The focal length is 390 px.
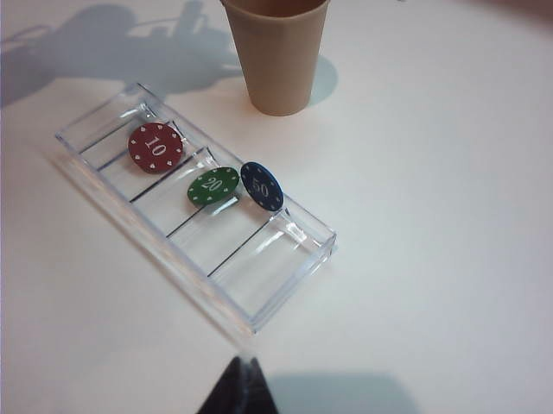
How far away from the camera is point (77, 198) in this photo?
0.953 ft

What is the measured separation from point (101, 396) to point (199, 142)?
0.616 feet

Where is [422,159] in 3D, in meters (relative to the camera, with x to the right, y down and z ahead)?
(0.108, -0.036, 0.301)

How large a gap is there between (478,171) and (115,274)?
10.49 inches

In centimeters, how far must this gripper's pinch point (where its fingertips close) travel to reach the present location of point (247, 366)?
14.1

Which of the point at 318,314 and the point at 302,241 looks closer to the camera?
the point at 318,314

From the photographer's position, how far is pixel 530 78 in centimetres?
34.4

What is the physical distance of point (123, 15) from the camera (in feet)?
1.36

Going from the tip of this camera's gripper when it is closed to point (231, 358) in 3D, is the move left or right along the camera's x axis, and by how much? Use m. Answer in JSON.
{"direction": "left", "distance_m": 0.020}

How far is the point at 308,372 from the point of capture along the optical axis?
223mm

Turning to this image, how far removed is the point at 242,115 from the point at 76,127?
0.14 meters

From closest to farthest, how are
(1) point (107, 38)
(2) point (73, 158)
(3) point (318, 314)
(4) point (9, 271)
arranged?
(3) point (318, 314) → (4) point (9, 271) → (2) point (73, 158) → (1) point (107, 38)

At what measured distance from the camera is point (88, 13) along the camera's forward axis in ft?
1.37

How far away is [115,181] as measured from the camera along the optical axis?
0.30 meters

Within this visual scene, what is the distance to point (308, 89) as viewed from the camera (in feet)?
1.05

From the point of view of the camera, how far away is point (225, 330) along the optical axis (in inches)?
9.30

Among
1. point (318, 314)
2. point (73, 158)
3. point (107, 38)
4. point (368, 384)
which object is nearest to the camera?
point (368, 384)

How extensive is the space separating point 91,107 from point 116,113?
2.5cm

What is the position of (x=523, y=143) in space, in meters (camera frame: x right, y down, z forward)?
(0.187, -0.048, 0.305)

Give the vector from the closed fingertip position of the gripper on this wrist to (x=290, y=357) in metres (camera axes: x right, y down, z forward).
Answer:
(0.014, 0.050, 0.131)

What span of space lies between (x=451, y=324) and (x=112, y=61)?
1.185 feet

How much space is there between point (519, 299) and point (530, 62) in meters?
0.23

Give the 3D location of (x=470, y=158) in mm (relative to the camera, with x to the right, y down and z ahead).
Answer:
(143, -36, 300)

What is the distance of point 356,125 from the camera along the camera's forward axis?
1.055 ft

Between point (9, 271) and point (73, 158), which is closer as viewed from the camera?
point (9, 271)

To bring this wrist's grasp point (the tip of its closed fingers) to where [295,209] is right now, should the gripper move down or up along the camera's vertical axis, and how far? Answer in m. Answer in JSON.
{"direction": "up", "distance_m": 0.035}

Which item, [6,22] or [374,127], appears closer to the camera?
[374,127]
